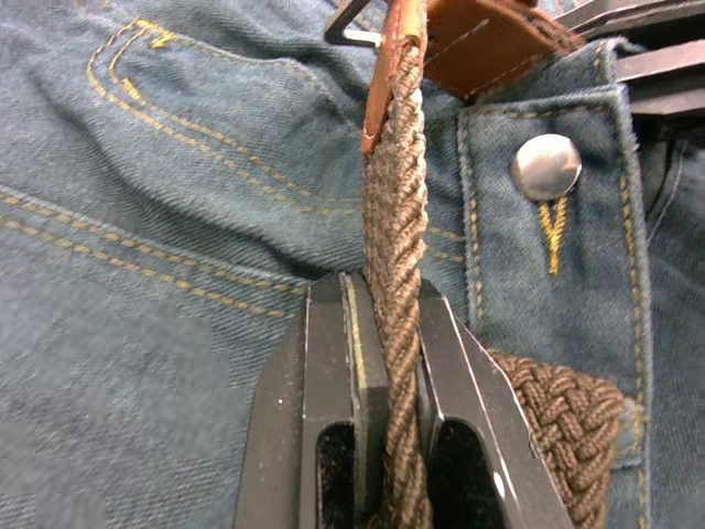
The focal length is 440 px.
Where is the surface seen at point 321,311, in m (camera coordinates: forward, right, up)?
(0.072, -0.005, -0.008)

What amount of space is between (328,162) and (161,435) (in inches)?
3.33

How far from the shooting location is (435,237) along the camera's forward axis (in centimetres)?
11.5

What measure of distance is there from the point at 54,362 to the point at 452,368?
3.43 inches

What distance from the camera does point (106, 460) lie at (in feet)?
0.289

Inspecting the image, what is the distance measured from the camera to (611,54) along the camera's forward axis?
0.102m

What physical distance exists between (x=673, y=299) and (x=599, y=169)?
50 mm

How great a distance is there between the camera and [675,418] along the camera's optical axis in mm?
108

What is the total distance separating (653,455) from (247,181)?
0.125 meters

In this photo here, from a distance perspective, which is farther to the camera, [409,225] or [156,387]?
[156,387]

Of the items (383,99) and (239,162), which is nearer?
(383,99)

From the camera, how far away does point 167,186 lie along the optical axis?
0.374 ft

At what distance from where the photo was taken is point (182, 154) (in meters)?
0.121

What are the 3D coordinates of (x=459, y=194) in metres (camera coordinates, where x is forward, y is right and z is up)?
(0.115, 0.030, 0.018)

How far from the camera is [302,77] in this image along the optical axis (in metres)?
0.136

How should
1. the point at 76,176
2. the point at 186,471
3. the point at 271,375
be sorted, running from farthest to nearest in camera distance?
the point at 76,176 → the point at 186,471 → the point at 271,375

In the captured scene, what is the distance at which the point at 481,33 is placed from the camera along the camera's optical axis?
0.334 feet

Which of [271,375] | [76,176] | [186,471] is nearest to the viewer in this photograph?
[271,375]

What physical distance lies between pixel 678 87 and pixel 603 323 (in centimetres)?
5.9

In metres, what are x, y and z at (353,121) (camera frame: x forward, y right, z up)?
(0.138, 0.001, 0.045)

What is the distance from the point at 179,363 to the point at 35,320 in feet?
0.112

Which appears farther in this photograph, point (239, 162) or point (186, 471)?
point (239, 162)

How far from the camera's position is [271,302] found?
0.107 m
